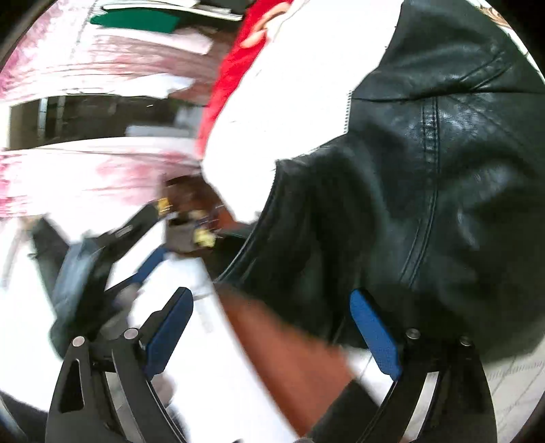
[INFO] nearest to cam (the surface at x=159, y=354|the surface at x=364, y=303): The surface at x=159, y=354
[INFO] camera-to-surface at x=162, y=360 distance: 2.5 inches
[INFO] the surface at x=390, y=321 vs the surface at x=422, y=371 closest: The surface at x=422, y=371
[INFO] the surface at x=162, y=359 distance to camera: 2.5 inches
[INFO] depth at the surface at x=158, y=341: 2.6 inches
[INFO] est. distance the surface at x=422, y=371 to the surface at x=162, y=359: 3.8 inches
